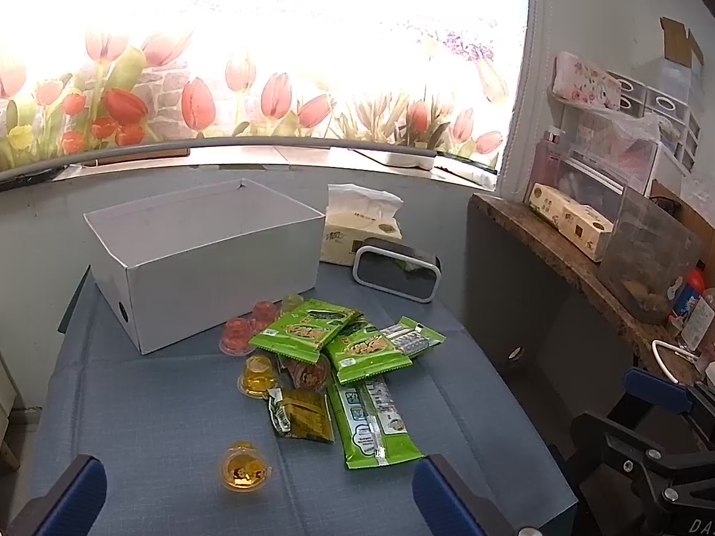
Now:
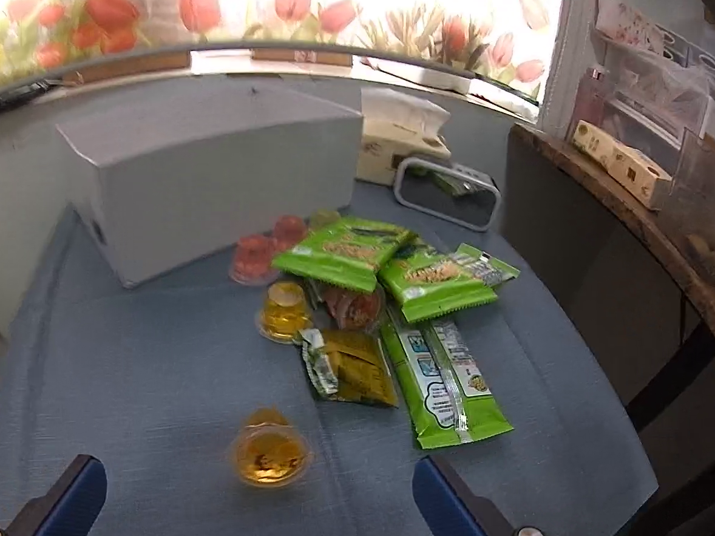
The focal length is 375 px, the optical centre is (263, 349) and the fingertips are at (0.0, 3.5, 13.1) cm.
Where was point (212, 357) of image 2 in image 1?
[206, 407]
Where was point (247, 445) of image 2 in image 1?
[227, 463]
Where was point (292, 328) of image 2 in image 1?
[263, 387]
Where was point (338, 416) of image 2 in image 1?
[291, 447]
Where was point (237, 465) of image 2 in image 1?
[221, 476]
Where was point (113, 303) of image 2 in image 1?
[132, 366]
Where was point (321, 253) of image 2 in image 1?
[283, 334]
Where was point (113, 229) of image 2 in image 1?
[136, 313]
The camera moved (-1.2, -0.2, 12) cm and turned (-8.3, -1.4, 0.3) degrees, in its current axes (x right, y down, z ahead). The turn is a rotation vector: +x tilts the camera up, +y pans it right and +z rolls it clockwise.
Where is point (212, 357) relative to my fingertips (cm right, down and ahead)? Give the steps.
In image 1: (206, 407)
Lens distortion: small
Without the rotation = (206, 407) rotated by (8.3, 1.4, -0.3) degrees = (216, 352)
Shift in y = 352 − 357 = -5 px, too small to triangulate
Estimated depth ≈ 26.9 cm
Right of the camera = (x − centre x) × depth / focal length = (212 − 263) × 26.9 / 375 = -3.7 cm
Down from the camera = (y − centre y) × depth / focal length = (357 − 349) × 26.9 / 375 = 0.6 cm
Offset = (right, down, depth) − fingertips = (-3.7, 0.6, 26.9) − (0.0, 3.5, 13.1) = (-3.7, -2.9, 13.8) cm
Is that point where the fingertips would close? no
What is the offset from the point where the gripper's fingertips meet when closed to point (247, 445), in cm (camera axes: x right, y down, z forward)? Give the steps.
In image 1: (227, 463)
Lens distortion: small
Without the rotation = (227, 463) rotated by (8.3, 1.4, -0.3) degrees = (238, 406)
Shift in y = 406 − 445 = -39 px
Pixels from centre = 406 − 349 = 57 px
Depth = (focal length × move down − pixels from centre × move ahead) / shift = (375 × (-0.2) − 57 × 12) / (-39) = (-75 − 684) / (-39) = -759 / (-39) = 19.5 cm
Right of the camera = (x − centre x) × depth / focal length = (247 − 263) × 19.5 / 375 = -0.8 cm
Down from the camera = (y − centre y) × depth / focal length = (445 − 349) × 19.5 / 375 = 5.0 cm
Offset = (right, down, depth) − fingertips = (-0.8, 5.0, 19.5) − (0.0, 3.5, 13.1) = (-0.8, 1.5, 6.4) cm
Is that point where the fingertips would close? no
